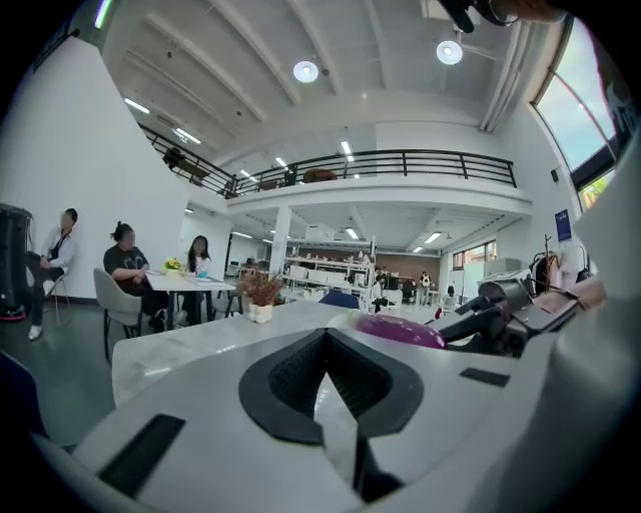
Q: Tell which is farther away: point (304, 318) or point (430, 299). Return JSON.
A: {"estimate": "point (430, 299)"}
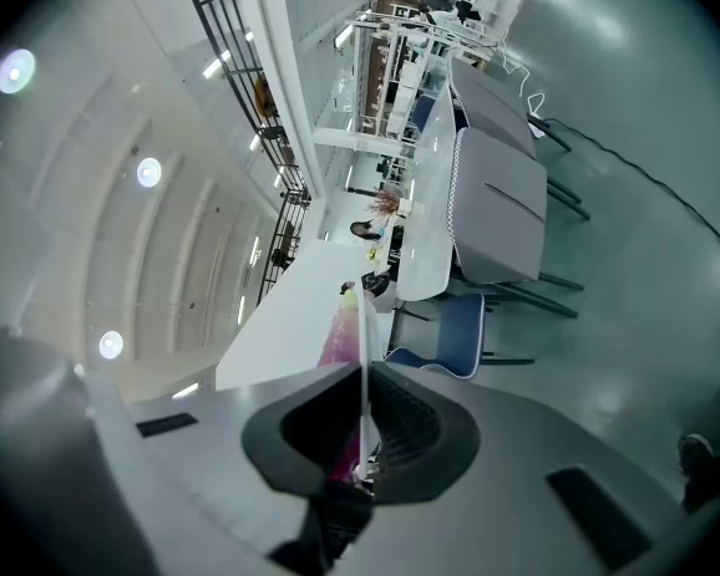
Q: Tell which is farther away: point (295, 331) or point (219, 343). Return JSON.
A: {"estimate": "point (219, 343)"}
